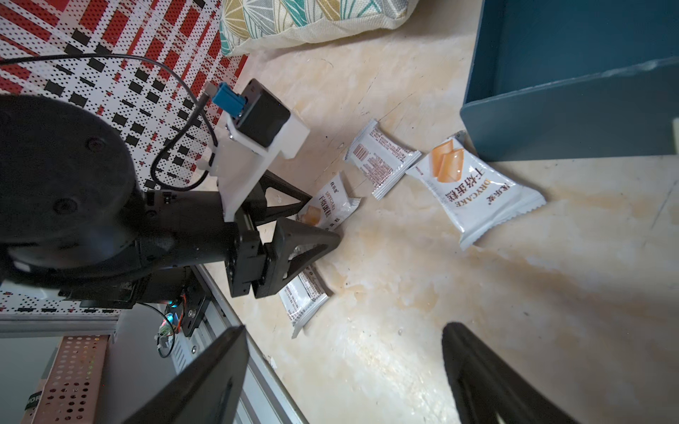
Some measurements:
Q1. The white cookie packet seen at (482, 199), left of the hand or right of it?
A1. right

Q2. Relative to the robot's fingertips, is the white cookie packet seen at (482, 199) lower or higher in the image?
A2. higher

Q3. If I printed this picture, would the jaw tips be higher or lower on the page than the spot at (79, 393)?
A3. higher

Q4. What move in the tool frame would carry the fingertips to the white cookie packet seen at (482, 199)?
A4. right: 0.095 meters, then up: 0.020 meters, then forward: 0.087 meters

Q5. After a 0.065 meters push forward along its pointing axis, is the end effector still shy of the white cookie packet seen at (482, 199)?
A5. yes

